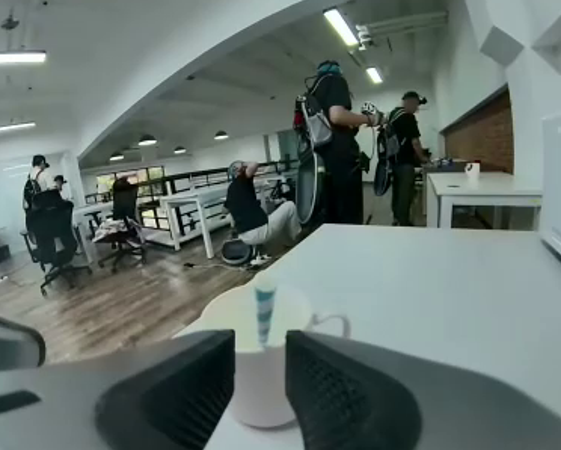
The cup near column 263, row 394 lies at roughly 0.14 metres from the camera.
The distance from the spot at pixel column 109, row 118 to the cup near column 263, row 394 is 4.53 metres.
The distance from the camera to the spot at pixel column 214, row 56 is 1.91 metres.
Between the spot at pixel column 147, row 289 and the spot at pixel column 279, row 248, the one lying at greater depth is the spot at pixel column 279, row 248.
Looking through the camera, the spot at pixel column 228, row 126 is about 4.63 metres away.
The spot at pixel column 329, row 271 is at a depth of 0.40 metres.
